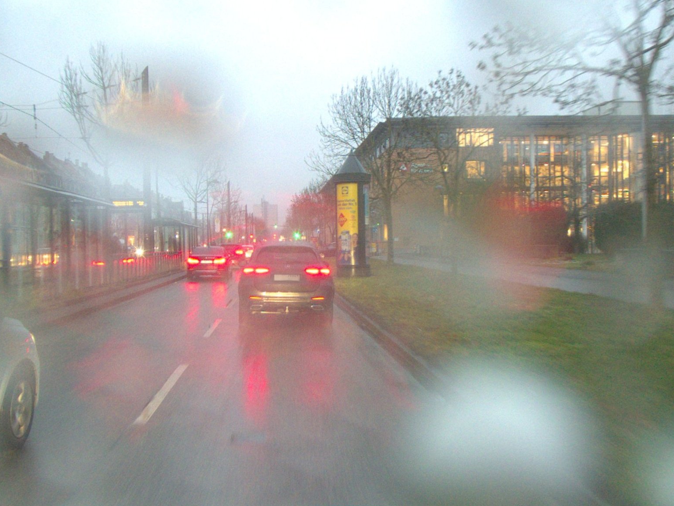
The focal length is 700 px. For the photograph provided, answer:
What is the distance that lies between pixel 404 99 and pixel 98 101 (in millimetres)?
10911

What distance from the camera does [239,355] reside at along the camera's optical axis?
1272 centimetres

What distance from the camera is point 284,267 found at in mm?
12889

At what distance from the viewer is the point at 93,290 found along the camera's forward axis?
19.1 metres

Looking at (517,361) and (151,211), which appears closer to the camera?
(517,361)

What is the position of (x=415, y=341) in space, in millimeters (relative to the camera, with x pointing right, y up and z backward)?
(1139, -1236, -10333)

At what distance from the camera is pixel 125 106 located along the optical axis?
22.7m

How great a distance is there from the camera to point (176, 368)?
867 centimetres

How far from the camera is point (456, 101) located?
2403cm

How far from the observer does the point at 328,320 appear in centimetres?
1289

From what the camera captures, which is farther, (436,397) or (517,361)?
(517,361)

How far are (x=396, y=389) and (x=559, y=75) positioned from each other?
8.89 meters

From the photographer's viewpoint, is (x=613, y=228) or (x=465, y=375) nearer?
(x=465, y=375)

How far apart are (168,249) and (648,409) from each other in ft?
112

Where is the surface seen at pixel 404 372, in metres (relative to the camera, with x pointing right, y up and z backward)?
(0.83, -1.40, -8.63)

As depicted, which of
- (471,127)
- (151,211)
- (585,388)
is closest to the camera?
(585,388)

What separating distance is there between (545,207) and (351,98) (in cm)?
2107

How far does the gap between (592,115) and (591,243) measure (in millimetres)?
35631

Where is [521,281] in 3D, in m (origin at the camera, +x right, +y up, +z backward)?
(5.57, -0.82, -21.42)

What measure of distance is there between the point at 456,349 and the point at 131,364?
4240mm

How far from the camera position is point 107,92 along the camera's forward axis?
23609 mm

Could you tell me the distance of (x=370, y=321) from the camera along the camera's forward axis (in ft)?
42.7

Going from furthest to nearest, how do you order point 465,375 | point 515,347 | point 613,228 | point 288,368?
1. point 613,228
2. point 288,368
3. point 515,347
4. point 465,375
